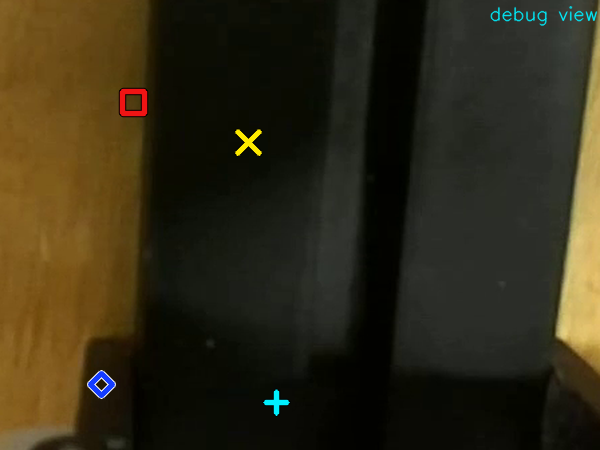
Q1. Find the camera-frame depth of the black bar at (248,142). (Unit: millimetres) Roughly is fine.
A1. Roughly 139 mm.

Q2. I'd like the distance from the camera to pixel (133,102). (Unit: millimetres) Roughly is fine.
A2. About 159 mm from the camera.

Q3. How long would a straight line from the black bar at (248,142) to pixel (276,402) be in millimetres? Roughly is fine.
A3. ~39 mm

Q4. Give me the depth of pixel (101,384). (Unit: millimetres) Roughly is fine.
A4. 139 mm, roughly.

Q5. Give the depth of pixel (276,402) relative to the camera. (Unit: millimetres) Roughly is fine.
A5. Its depth is about 147 mm.

